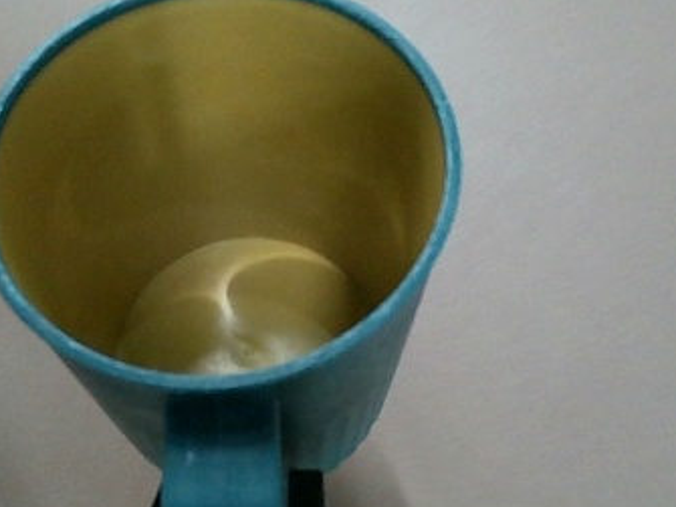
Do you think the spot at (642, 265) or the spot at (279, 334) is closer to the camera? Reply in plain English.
That would be the spot at (279, 334).
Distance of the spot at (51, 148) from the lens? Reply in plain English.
That's 14.7 centimetres.
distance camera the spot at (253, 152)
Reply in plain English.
I'd say 17.4 centimetres.
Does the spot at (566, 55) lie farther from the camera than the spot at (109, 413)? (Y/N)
Y
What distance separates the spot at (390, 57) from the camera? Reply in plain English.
13.4 centimetres.
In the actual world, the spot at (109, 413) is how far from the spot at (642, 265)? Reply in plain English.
It comes to 20.1 centimetres.
